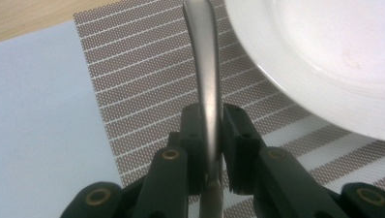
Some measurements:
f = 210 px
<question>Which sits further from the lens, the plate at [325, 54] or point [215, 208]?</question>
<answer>The plate at [325, 54]</answer>
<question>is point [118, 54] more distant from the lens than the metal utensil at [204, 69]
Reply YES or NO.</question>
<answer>YES</answer>
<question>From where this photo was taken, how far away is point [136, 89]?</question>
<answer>16.0 centimetres</answer>
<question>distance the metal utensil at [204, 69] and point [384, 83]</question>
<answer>14.1 centimetres</answer>
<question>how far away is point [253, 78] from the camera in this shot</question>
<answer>16.1 centimetres</answer>
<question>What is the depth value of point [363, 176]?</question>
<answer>14.2 centimetres</answer>
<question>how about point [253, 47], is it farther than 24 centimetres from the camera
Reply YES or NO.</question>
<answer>NO</answer>
